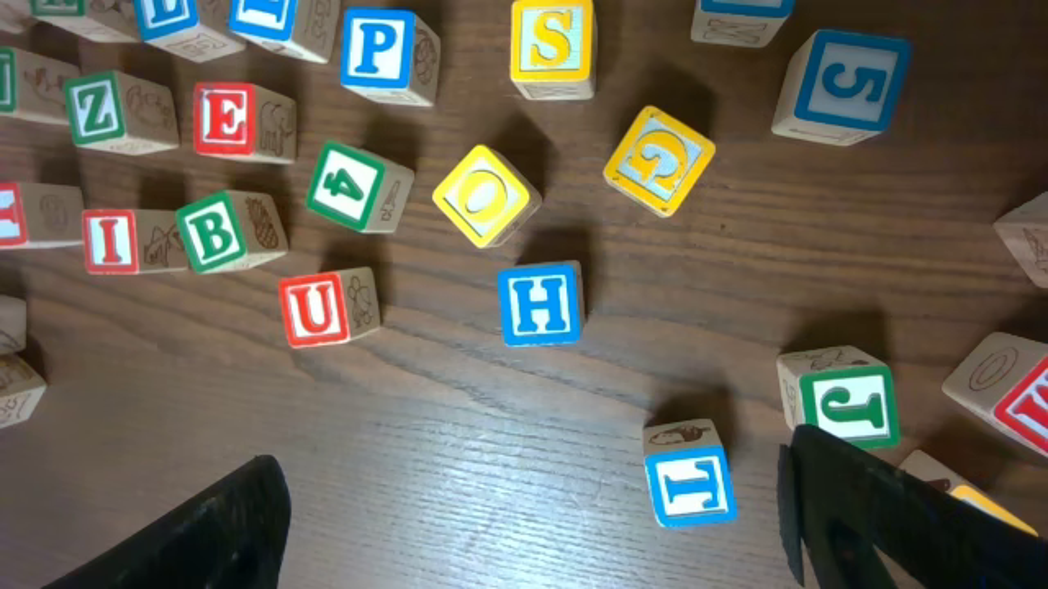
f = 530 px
> When pixel columns are numbered from the left, which object has the smaller column index, the yellow cube at pixel x=485, y=197 or the block at pixel x=664, y=154?
the yellow cube
> To reach the block at pixel x=664, y=154 starting at the yellow cube at pixel x=485, y=197, which would be the wrong way to move in the image, left or right?
left
